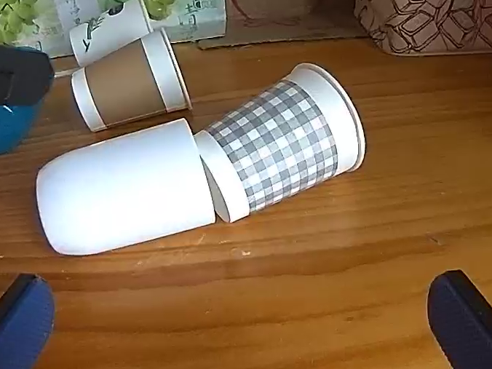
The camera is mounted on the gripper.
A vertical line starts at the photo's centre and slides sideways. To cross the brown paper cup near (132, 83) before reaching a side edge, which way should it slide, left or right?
Left
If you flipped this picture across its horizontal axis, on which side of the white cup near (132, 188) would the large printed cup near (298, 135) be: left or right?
Right
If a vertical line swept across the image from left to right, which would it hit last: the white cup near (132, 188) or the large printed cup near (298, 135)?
The large printed cup
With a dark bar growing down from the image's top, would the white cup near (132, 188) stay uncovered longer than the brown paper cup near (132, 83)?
Yes
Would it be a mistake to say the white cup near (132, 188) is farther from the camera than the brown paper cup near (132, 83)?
Yes
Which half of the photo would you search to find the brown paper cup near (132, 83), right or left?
Left
